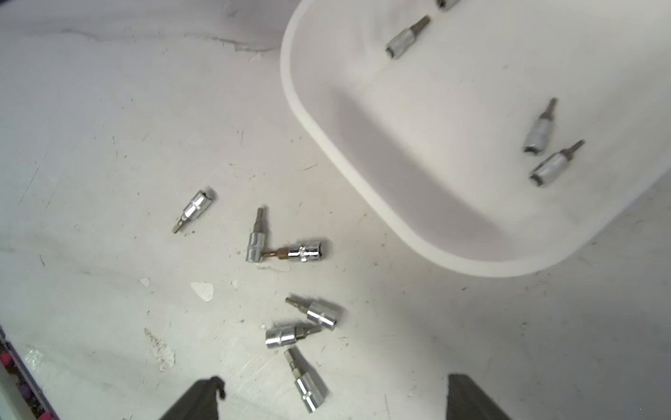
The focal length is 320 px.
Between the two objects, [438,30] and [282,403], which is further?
[438,30]

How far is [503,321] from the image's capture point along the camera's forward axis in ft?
0.593

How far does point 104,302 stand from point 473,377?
0.248 meters

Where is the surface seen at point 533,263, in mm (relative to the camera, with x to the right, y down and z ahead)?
(75, 19, 123)

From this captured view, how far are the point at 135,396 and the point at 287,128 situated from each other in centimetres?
19.6

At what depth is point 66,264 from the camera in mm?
236

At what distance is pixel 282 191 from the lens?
0.219m

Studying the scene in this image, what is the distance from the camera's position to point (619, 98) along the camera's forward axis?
19.0 cm

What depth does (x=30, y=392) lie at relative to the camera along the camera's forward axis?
0.734 feet

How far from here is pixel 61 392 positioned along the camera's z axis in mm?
216

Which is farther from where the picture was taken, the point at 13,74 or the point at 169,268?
the point at 13,74

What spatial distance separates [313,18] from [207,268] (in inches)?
6.27

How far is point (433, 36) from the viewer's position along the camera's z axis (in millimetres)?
218

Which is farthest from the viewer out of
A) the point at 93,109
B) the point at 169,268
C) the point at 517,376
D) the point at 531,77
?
the point at 93,109

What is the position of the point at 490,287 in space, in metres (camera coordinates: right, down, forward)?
(0.089, 0.041, 0.185)

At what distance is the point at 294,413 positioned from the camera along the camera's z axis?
189mm

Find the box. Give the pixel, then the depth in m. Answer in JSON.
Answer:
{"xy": [467, 124], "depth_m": 0.203}

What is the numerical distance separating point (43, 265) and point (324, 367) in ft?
0.750
